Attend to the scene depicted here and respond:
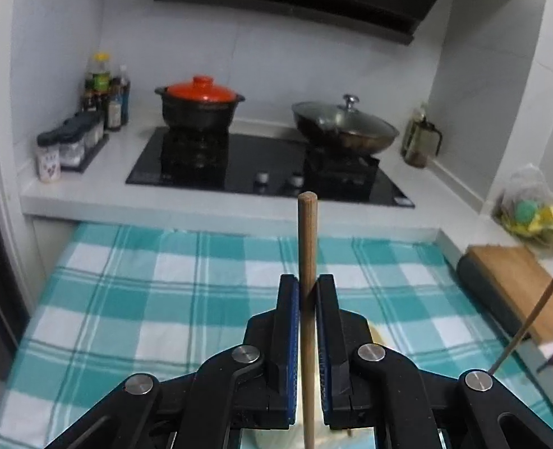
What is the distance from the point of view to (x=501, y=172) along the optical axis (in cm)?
86.1

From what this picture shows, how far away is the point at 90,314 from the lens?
19.22 inches

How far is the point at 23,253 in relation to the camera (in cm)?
64.4

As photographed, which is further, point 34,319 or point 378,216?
point 378,216

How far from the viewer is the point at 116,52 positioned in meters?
0.976

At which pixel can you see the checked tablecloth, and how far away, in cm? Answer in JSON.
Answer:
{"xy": [127, 302], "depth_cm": 52.8}

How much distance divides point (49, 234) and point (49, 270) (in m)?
0.126

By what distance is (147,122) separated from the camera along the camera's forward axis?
111.5 centimetres

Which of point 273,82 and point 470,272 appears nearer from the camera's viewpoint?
point 470,272

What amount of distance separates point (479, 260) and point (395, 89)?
78.5cm

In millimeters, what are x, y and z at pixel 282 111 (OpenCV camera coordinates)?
(18, -401, 1186)

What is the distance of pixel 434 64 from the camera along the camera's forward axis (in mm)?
1134

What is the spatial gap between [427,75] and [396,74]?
134mm

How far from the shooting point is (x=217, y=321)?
1.763 feet

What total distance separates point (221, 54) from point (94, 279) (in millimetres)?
836

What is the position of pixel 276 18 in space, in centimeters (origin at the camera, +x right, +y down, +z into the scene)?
(-0.9, -67.5, 100.0)

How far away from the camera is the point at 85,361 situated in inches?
16.32

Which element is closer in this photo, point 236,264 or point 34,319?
point 34,319
